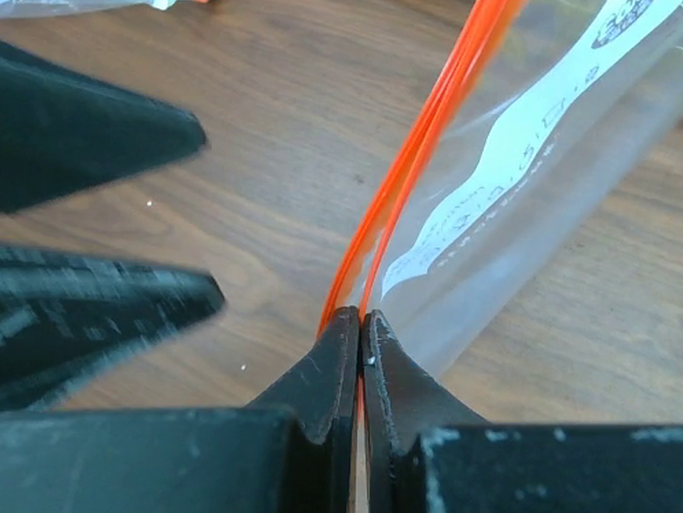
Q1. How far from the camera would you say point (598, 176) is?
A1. 36cm.

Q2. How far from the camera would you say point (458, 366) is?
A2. 37cm.

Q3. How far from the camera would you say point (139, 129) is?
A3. 15cm.

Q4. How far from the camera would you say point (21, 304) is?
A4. 11cm.

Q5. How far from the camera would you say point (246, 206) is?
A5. 43cm.

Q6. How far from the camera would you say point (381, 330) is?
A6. 12cm.

